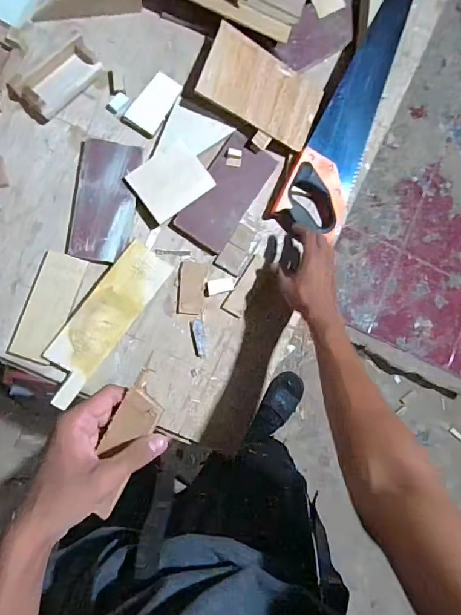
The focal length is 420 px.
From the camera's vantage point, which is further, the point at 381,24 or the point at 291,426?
the point at 291,426

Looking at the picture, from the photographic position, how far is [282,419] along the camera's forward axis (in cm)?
132.9

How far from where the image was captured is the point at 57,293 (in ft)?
2.17

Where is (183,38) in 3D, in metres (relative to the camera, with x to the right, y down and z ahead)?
(-0.081, -0.458, 0.708)

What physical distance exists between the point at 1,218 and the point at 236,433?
0.52 metres

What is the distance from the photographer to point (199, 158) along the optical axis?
68.4 cm

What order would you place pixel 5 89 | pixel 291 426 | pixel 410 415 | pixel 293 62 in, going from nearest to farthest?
pixel 5 89 → pixel 293 62 → pixel 291 426 → pixel 410 415

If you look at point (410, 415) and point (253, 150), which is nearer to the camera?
point (253, 150)

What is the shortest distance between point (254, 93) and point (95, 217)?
331mm

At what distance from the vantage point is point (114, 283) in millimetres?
661

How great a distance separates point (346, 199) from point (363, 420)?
43.8 cm

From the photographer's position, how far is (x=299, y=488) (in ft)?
2.11

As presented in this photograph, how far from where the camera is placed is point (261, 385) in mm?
720

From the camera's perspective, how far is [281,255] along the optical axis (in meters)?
0.73

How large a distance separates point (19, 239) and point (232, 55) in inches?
18.00

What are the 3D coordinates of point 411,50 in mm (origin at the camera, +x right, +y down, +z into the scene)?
(338, -480, 776)

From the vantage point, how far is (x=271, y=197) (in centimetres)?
73.2

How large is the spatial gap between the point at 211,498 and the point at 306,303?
0.955ft

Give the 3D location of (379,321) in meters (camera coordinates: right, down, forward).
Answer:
(0.490, 0.045, 1.371)

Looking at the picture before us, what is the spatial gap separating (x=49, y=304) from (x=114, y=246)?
0.449 feet

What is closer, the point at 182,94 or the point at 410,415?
the point at 182,94

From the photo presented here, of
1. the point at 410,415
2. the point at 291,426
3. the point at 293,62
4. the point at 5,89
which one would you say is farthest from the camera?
the point at 410,415

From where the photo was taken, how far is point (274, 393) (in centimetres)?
136.8
